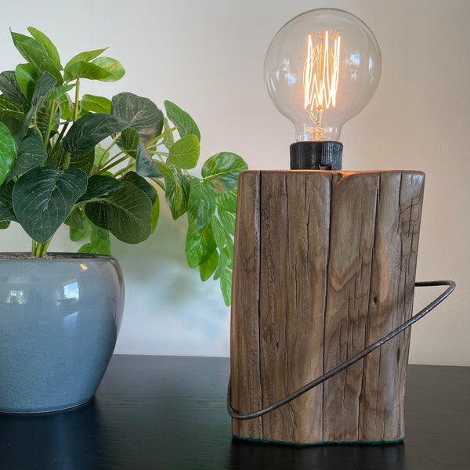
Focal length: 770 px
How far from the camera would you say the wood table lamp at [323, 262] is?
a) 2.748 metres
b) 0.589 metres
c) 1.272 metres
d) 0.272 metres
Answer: b) 0.589 metres
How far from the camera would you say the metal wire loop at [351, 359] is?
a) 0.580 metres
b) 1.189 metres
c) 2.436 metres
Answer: a) 0.580 metres
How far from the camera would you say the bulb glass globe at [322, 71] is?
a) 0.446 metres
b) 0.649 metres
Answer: b) 0.649 metres
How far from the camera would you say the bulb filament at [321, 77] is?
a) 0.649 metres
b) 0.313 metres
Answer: a) 0.649 metres
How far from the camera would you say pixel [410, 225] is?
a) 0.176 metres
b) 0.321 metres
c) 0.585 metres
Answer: c) 0.585 metres
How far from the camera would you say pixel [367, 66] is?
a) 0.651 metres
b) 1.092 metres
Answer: a) 0.651 metres
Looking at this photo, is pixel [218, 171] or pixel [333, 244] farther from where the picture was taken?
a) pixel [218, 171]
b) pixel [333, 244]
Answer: a) pixel [218, 171]
